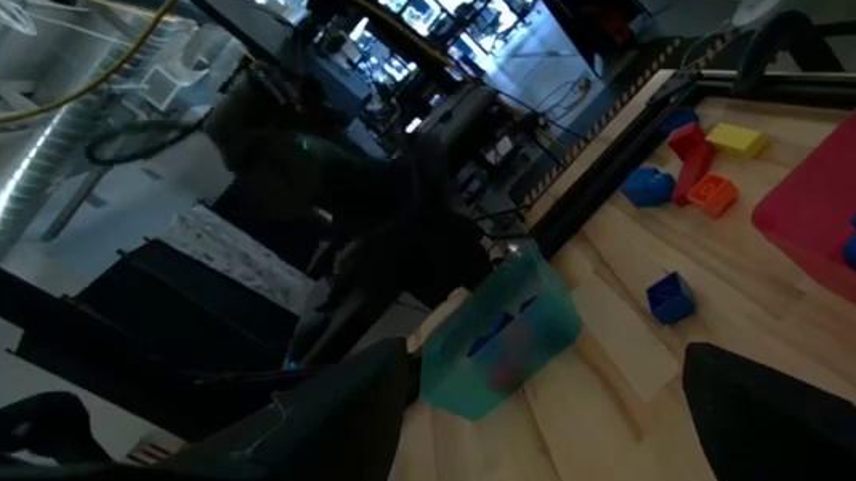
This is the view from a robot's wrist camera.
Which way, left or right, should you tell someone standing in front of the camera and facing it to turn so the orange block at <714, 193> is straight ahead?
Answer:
left
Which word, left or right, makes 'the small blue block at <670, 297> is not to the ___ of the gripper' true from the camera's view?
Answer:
left
